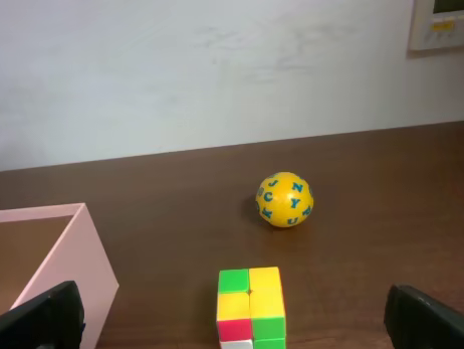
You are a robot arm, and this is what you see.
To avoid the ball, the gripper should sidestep left.
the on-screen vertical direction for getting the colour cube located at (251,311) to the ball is up
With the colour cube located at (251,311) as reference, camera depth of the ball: farther.
